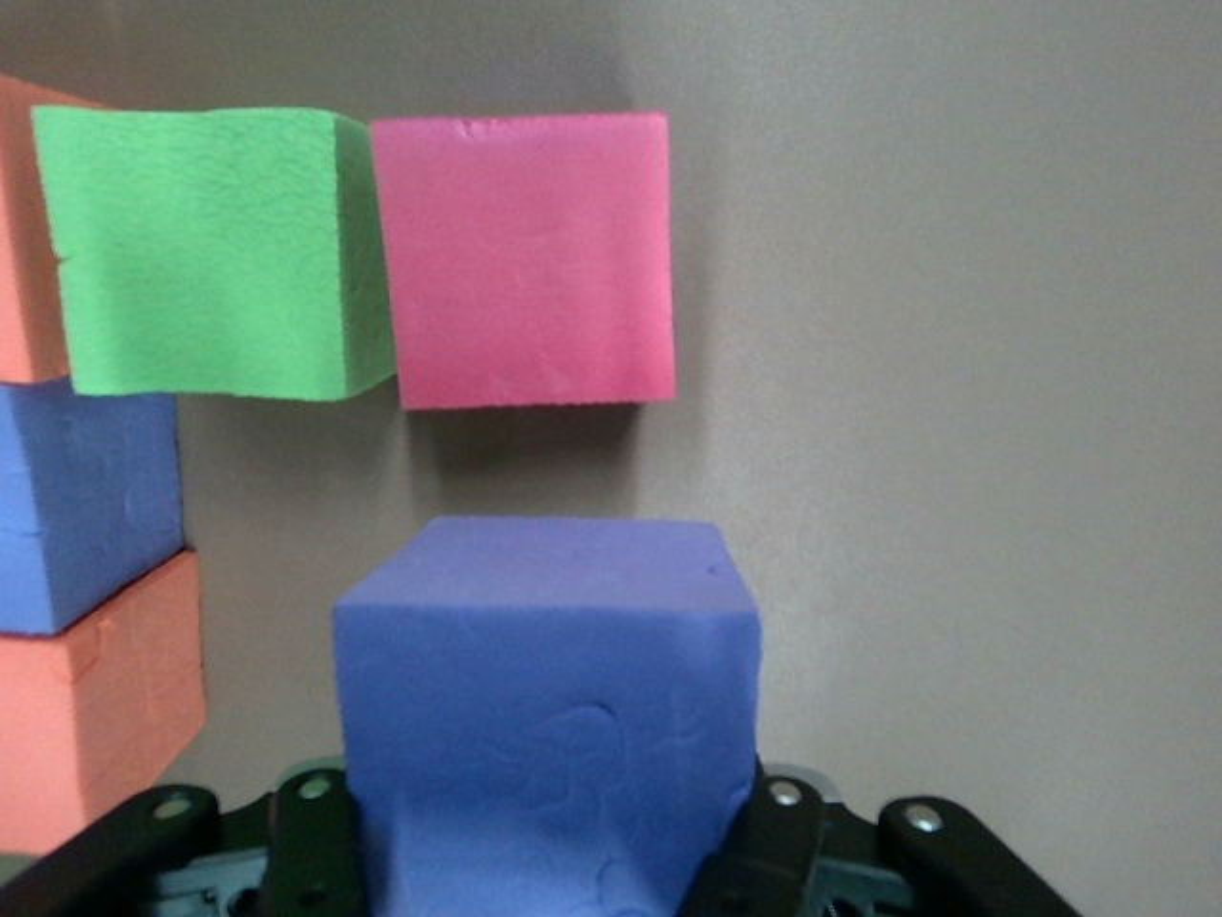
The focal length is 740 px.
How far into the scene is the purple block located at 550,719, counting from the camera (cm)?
10 cm.
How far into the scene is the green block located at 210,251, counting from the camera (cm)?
15 cm.
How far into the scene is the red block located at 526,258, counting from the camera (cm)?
15 cm.
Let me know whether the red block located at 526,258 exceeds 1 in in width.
Yes.
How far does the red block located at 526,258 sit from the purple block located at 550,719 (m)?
0.09 m.
